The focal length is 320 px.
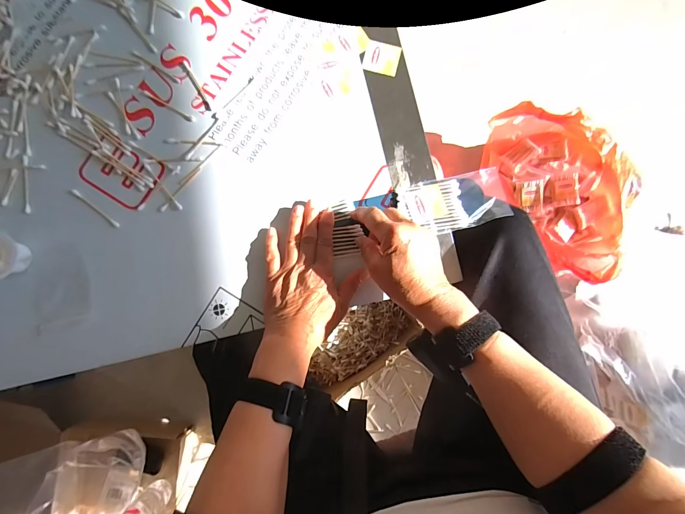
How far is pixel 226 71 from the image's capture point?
41.0cm

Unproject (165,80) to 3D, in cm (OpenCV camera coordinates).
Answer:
(-22.2, -22.2, 40.8)

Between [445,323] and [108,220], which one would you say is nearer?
[445,323]

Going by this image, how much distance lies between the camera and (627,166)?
669 millimetres

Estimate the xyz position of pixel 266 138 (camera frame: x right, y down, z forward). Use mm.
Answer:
(-95, -148, 406)

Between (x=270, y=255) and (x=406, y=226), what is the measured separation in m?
0.159

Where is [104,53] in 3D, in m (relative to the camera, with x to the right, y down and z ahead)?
(-0.299, -0.255, 0.408)

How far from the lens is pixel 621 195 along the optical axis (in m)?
0.695

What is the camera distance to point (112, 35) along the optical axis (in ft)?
1.343

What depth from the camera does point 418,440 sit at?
37.6 centimetres

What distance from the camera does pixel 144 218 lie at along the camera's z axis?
39.1 centimetres

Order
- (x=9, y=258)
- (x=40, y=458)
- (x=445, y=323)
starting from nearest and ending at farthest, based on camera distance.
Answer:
(x=445, y=323), (x=9, y=258), (x=40, y=458)

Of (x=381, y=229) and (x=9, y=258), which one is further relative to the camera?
(x=9, y=258)

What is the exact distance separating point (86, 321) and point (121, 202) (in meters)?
0.148

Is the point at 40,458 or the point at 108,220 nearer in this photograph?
the point at 108,220

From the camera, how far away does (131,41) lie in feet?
1.335

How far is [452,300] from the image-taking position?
306 millimetres

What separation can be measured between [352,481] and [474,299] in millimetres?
222

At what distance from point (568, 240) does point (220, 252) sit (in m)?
0.770

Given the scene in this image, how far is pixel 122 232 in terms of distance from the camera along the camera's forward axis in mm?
391

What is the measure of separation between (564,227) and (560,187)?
9.4cm

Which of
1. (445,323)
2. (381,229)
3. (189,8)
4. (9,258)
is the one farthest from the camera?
(189,8)

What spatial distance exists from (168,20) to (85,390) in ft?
2.639
